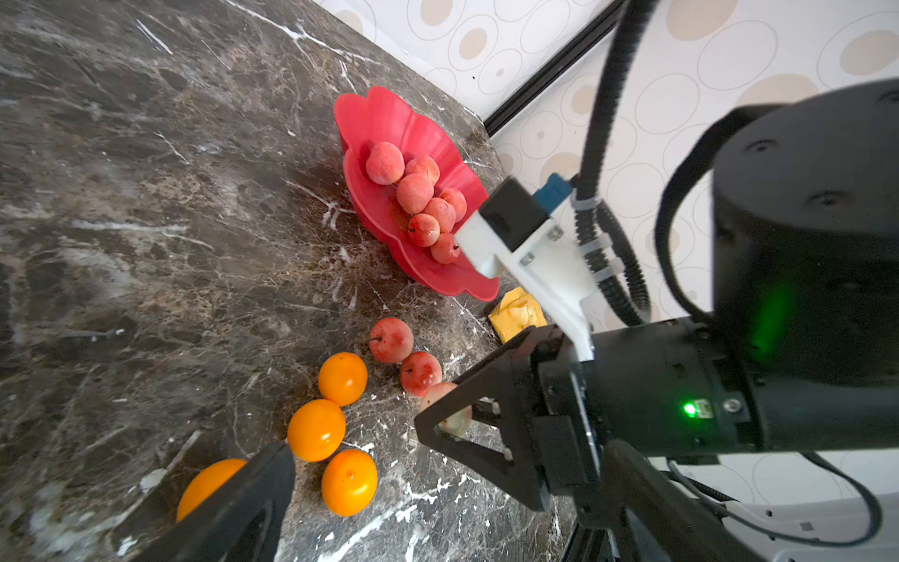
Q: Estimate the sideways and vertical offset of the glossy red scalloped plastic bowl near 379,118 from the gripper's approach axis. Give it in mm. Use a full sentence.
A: In the end effector's frame, pointing the fingers straight at the glossy red scalloped plastic bowl near 379,118 calls for a shift of 75 millimeters left and 80 millimeters up.
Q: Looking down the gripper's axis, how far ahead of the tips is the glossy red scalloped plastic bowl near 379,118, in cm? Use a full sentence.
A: Along the gripper's pointing direction, the glossy red scalloped plastic bowl near 379,118 lies ahead of the fingertips by 33.9 centimeters.
